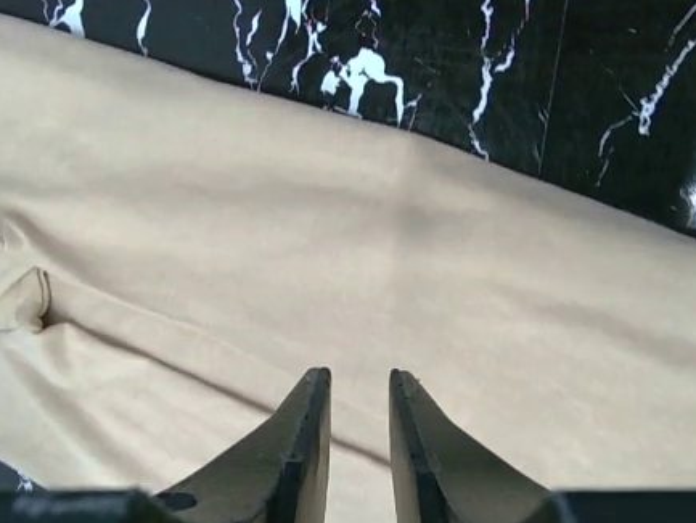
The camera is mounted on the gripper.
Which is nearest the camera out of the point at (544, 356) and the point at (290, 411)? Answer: the point at (290, 411)
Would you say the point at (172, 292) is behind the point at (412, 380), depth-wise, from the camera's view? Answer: yes
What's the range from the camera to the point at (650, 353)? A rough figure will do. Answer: about 0.19 m
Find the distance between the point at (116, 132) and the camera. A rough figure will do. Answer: about 0.26 m
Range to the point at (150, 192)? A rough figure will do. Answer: about 0.26 m
